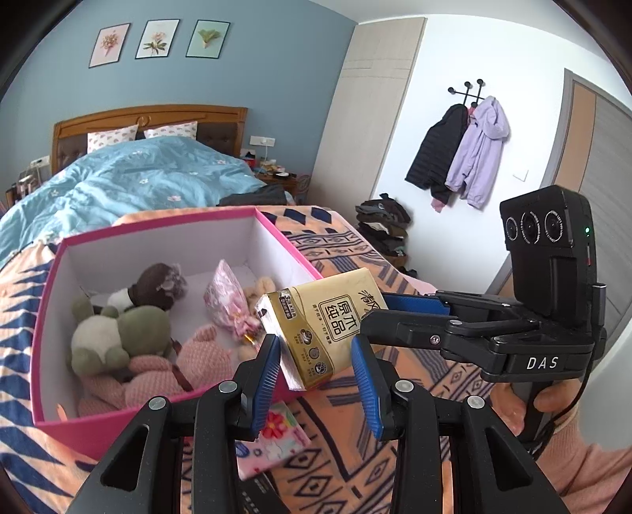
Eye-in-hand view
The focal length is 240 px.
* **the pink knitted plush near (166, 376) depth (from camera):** 17.7 centimeters
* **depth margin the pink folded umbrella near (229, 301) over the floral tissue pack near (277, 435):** 7.5 centimeters
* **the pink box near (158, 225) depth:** 26.3 centimeters
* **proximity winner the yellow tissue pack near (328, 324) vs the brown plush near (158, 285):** the yellow tissue pack
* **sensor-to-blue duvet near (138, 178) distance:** 92.8 centimeters
